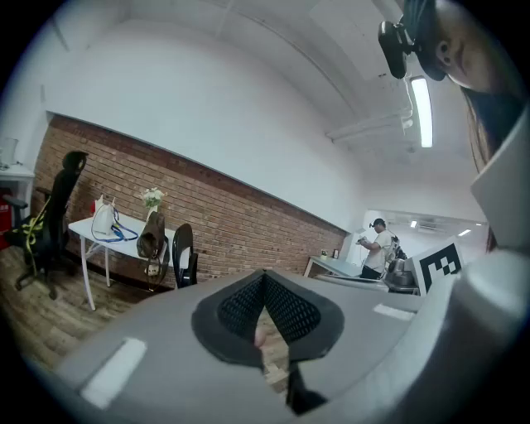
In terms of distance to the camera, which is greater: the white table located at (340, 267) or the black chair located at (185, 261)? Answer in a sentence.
Seen from the camera, of the white table located at (340, 267) and the black chair located at (185, 261) the further one is the white table.

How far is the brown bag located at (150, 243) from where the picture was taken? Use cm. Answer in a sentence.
The camera is separated from the brown bag located at (150, 243) by 48.4 centimetres.

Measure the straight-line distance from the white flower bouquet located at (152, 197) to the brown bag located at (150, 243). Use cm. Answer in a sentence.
The distance of the white flower bouquet located at (152, 197) from the brown bag located at (150, 243) is about 49.6 centimetres.

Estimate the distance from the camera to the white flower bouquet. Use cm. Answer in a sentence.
The distance from the camera to the white flower bouquet comes out to 78.1 centimetres.

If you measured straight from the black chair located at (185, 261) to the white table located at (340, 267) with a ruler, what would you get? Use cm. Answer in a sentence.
The 3D distance between the black chair located at (185, 261) and the white table located at (340, 267) comes to 208.6 centimetres.

